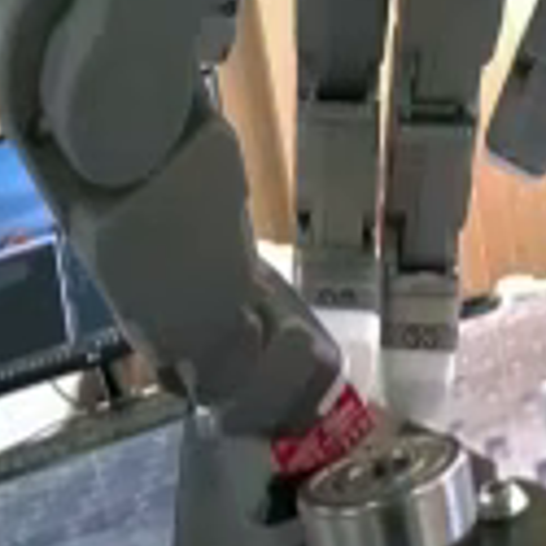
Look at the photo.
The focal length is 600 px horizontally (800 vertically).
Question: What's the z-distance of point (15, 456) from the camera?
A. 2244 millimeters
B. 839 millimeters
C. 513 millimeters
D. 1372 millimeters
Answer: B.

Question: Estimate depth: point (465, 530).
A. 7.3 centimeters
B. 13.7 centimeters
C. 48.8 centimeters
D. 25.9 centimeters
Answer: A.

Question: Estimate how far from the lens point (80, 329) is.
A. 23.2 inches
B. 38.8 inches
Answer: B.

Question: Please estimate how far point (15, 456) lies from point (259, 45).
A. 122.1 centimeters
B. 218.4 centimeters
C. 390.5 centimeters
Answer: B.

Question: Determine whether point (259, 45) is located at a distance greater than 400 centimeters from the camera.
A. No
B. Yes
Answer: A.

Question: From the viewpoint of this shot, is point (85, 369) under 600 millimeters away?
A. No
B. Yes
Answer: A.

